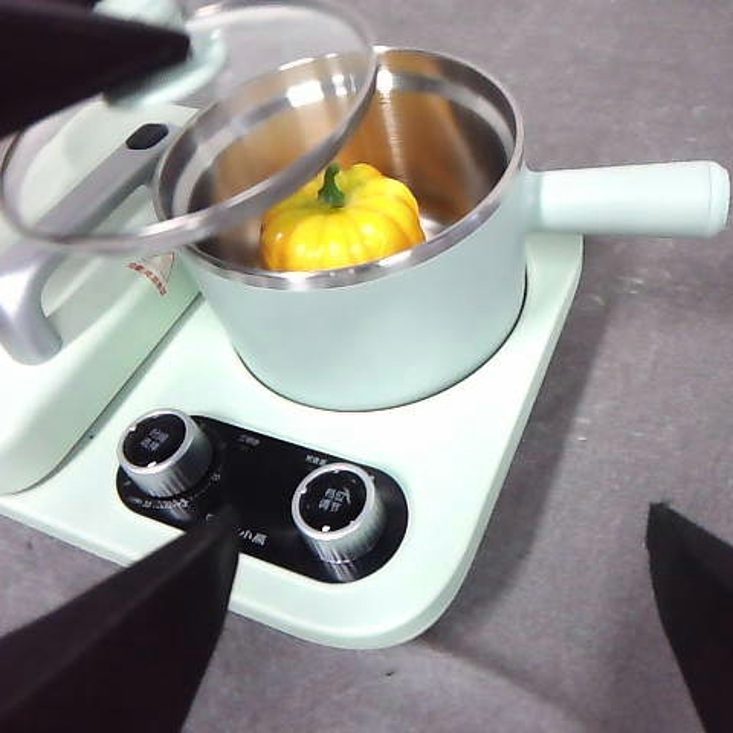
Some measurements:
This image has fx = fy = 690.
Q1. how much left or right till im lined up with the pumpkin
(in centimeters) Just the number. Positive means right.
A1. -5

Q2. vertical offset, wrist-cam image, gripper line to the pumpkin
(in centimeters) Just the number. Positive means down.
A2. -2

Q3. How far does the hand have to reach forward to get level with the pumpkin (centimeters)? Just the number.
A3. 21

